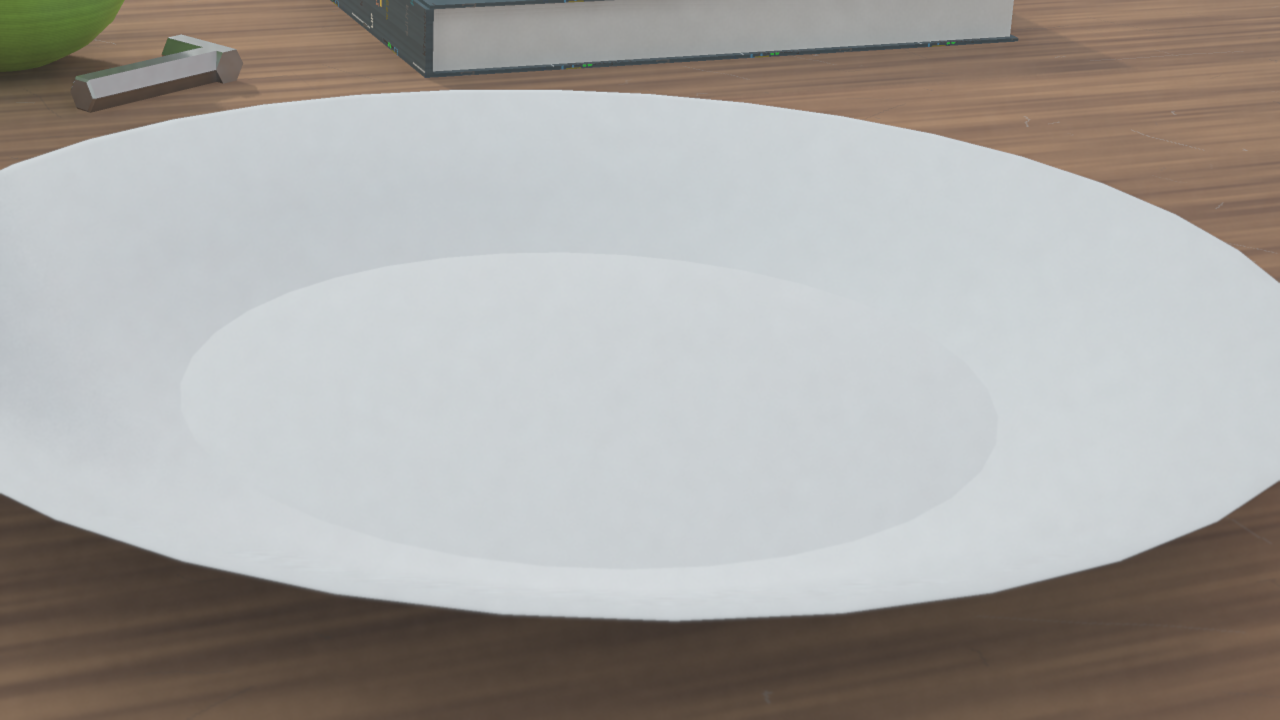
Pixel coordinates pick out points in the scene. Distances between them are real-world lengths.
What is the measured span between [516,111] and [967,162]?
3.66 inches

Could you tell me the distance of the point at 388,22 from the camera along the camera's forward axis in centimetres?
61.3

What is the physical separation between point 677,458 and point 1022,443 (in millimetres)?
56

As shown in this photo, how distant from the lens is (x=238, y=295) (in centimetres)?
42.7

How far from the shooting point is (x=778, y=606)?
289mm

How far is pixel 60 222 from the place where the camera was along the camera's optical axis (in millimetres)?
424

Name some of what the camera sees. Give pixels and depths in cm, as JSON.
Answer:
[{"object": "hex key", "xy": [158, 74], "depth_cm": 56.0}]

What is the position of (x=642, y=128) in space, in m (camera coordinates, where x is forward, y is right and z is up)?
(0.491, 0.001, 0.047)

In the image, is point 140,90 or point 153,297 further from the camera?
point 140,90

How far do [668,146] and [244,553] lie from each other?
20.4 cm

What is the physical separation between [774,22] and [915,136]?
0.494 ft

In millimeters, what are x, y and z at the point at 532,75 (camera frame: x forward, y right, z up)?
(597, -27, 71)

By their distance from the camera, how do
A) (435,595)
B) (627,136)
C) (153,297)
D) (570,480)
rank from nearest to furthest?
(435,595) < (570,480) < (153,297) < (627,136)

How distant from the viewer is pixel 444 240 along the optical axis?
1.508ft

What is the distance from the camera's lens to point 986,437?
387mm

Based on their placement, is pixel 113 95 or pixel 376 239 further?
pixel 113 95

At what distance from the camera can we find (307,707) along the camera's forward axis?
30.6 centimetres

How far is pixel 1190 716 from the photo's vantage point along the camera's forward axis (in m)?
0.314
